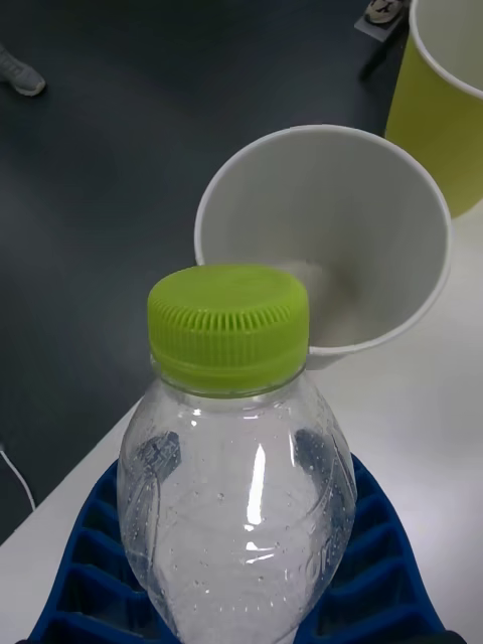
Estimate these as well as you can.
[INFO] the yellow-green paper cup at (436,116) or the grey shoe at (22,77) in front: The yellow-green paper cup
